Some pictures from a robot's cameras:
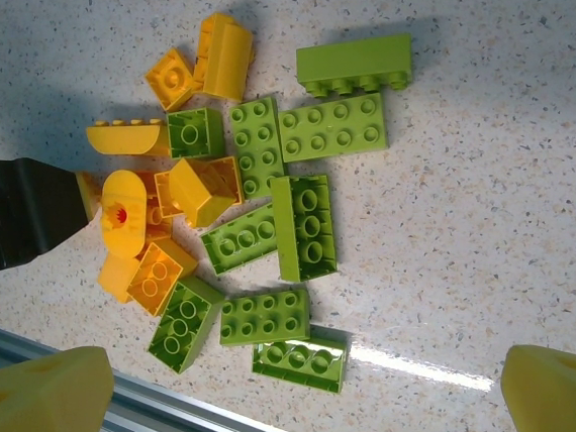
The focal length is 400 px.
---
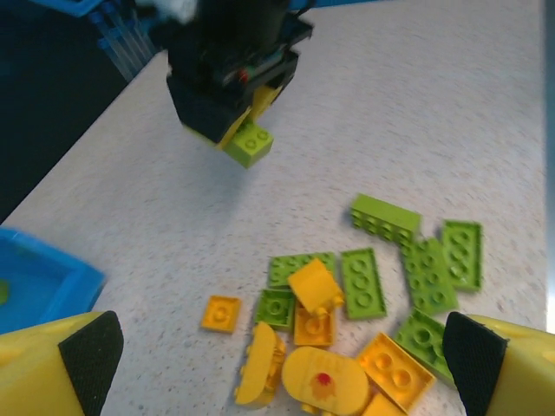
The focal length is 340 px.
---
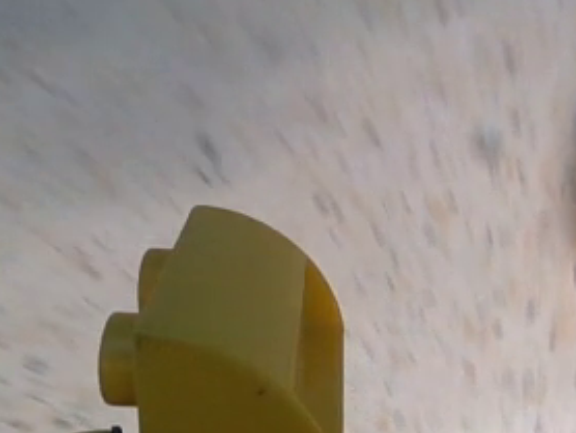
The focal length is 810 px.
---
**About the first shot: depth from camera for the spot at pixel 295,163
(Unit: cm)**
26.6 centimetres

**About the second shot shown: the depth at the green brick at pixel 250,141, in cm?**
28.0 centimetres

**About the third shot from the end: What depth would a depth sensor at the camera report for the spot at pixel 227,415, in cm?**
30.7 centimetres

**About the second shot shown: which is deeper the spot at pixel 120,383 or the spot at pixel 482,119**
the spot at pixel 482,119

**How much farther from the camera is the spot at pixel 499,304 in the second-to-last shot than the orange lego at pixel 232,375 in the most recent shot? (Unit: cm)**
19.1 centimetres

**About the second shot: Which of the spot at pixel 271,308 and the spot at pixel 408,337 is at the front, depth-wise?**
the spot at pixel 408,337

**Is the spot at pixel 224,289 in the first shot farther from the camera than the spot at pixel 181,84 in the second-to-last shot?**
yes

